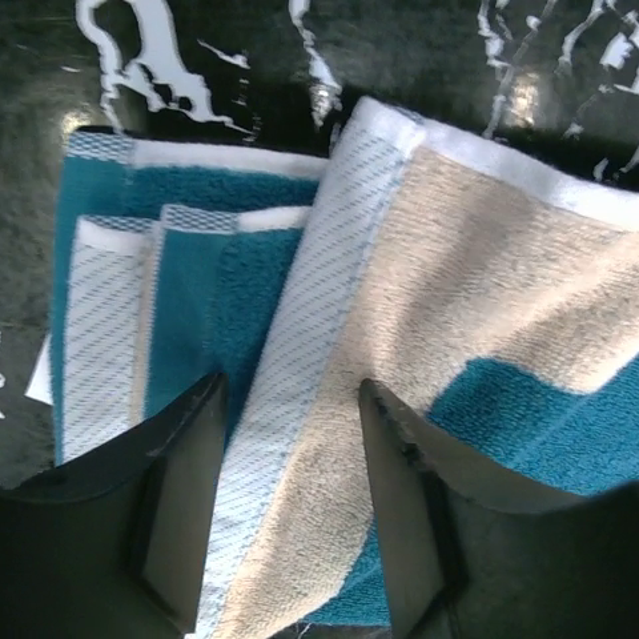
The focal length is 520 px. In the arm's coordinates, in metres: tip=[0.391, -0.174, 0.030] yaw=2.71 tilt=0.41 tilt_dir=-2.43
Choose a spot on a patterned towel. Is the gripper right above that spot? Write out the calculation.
Patterned towel: at (539, 306)
Going straight down, the gripper lands at: (293, 391)
Error right in the picture ~ 0.066 m
Error up in the picture ~ 0.027 m
Picture right, in the arm's axes = (cos(yaw), sin(yaw)) = (cos(2.71), sin(2.71)) = (-0.908, 0.418)
Picture up, in the arm's axes = (-sin(yaw), cos(yaw)) = (-0.418, -0.908)
Move = error right * picture right + error up * picture up = 0.066 * (-0.908, 0.418) + 0.027 * (-0.418, -0.908) = (-0.071, 0.003) m
New position = tip + move = (0.391, -0.174) + (-0.071, 0.003) = (0.320, -0.171) m
Distance to move = sqrt((-0.071)**2 + 0.003**2) = 0.071 m
Lined up (within 0.02 m)? 0.071 >= 0.02, so no
